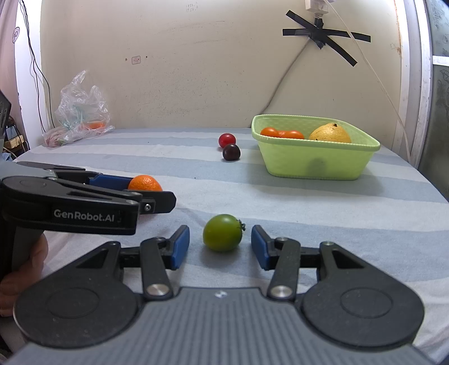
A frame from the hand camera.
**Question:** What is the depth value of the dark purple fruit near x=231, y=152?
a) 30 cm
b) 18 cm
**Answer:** a

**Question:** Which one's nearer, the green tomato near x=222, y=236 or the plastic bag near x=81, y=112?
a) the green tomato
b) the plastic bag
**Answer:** a

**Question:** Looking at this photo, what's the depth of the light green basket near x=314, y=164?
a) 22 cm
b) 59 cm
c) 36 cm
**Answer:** a

